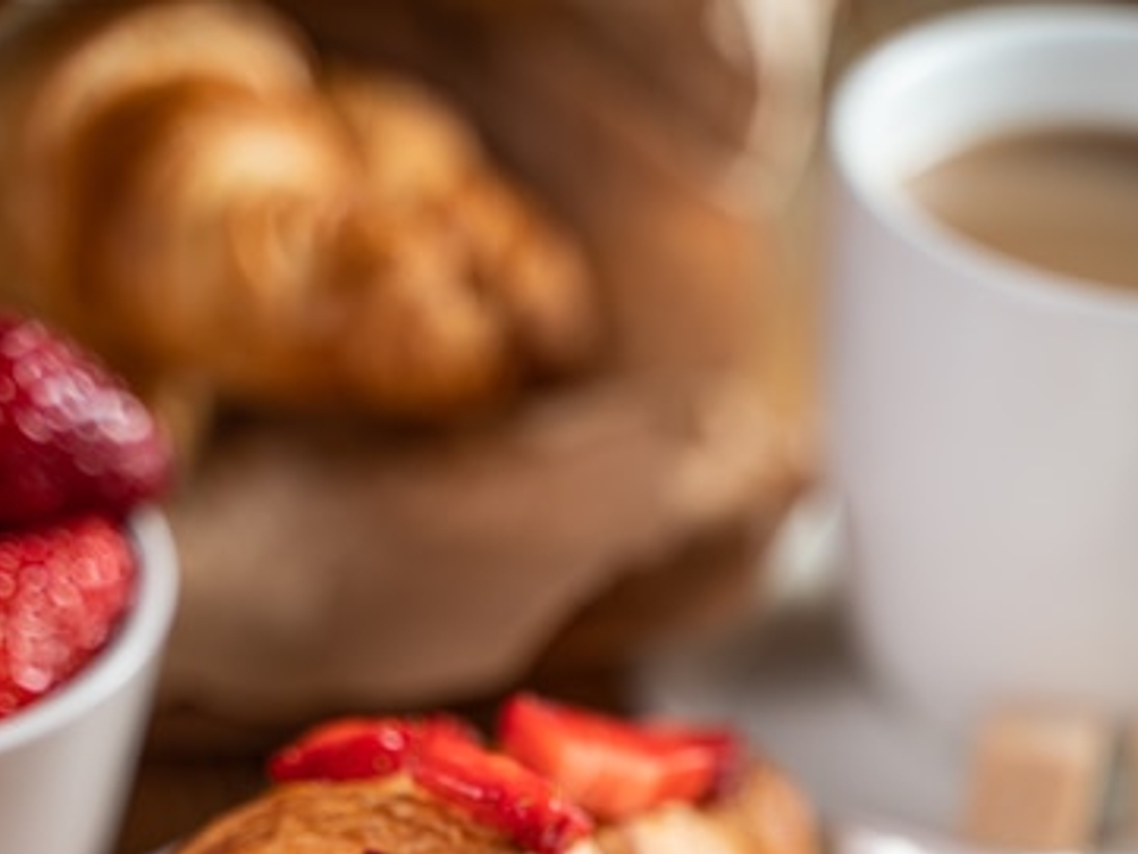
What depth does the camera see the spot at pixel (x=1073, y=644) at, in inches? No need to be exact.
around 26 inches

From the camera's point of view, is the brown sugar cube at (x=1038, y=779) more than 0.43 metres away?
yep

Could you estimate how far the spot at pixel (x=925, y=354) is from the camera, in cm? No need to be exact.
around 64 centimetres

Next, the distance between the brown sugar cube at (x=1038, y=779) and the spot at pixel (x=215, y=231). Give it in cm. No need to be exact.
around 16 centimetres

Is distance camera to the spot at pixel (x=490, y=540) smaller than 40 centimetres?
nope

